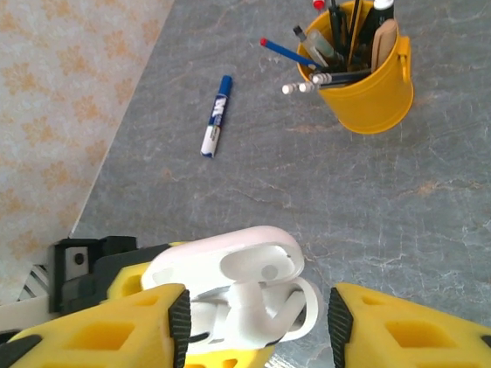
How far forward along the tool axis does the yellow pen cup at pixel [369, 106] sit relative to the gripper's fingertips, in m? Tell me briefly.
The yellow pen cup at pixel [369, 106]: 0.262 metres.

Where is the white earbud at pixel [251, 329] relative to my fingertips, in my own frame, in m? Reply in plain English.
0.003 metres left, 0.027 metres down and 0.012 metres forward from the fingertips.

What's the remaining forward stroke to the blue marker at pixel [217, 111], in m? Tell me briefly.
0.425 metres from the fingertips.

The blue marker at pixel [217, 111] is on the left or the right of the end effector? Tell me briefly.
From what I can see, left.

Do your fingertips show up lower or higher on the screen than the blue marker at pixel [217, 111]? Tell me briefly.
The fingertips are lower in the 2D image.

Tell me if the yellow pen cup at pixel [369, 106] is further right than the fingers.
yes

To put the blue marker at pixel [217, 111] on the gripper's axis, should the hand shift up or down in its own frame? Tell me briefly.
You'd move down.

